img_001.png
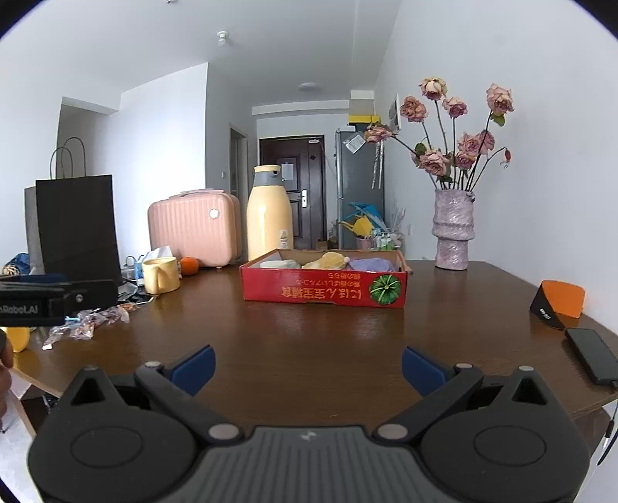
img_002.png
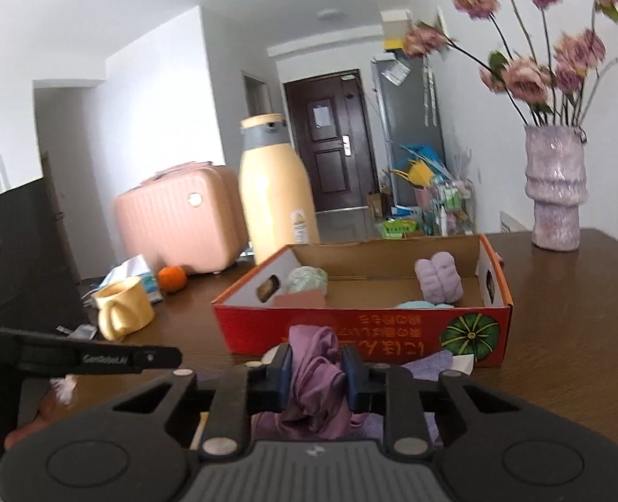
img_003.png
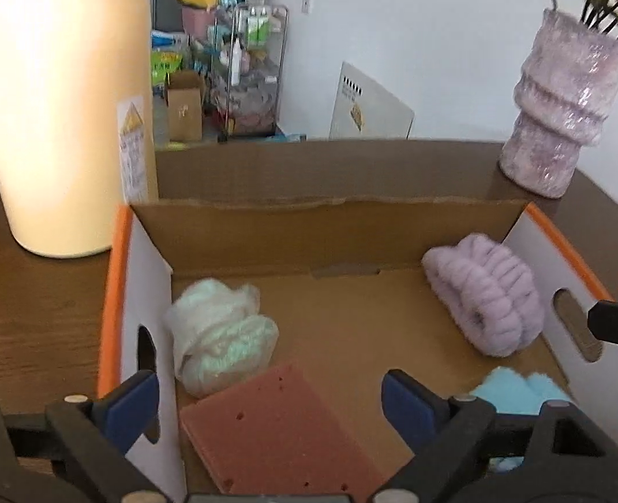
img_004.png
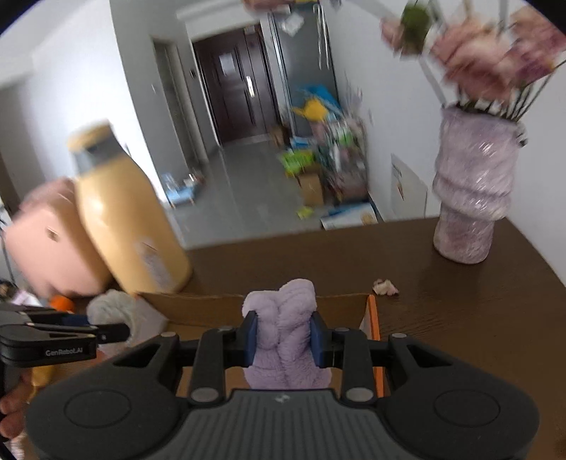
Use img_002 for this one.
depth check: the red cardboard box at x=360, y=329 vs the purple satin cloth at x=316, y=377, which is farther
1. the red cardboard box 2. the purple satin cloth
1. the red cardboard box
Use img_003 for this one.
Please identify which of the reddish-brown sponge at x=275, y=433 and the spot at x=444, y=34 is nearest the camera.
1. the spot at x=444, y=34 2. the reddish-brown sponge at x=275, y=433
2. the reddish-brown sponge at x=275, y=433
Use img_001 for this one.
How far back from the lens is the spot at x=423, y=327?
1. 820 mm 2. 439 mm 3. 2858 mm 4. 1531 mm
2. 439 mm
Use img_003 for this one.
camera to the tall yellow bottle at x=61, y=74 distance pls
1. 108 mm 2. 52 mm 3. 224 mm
3. 224 mm
